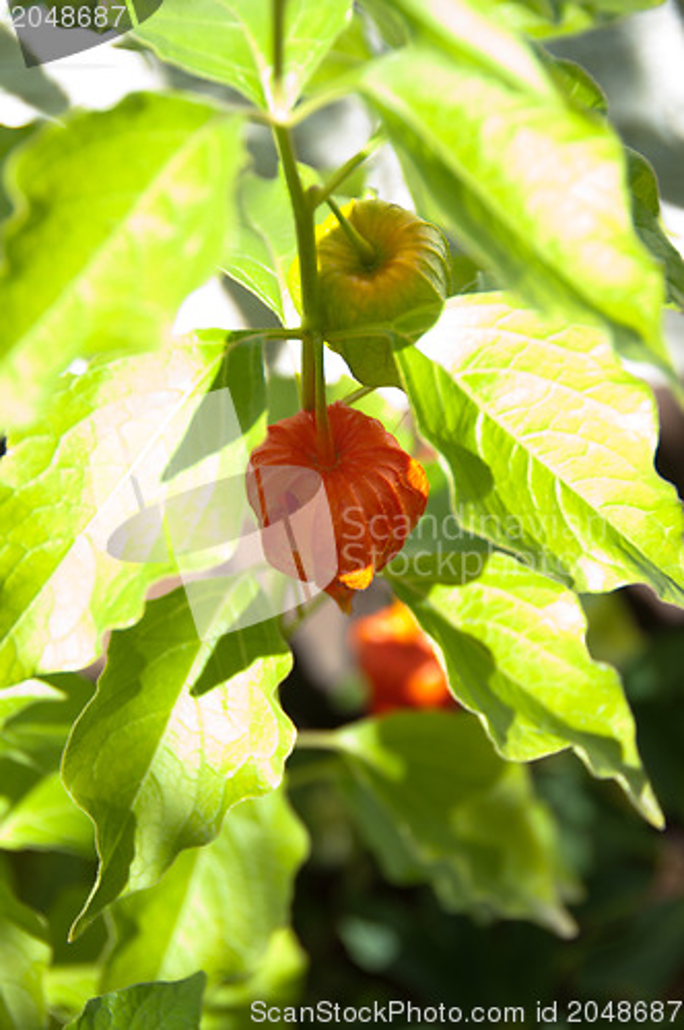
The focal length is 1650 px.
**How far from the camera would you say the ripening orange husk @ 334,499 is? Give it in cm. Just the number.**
38.4

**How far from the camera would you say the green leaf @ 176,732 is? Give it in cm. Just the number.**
39.6

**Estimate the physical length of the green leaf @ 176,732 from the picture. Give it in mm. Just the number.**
92

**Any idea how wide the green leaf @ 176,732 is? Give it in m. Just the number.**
0.048

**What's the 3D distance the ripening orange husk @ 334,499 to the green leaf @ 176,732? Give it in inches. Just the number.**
2.7

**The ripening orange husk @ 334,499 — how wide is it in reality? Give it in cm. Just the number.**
4.0

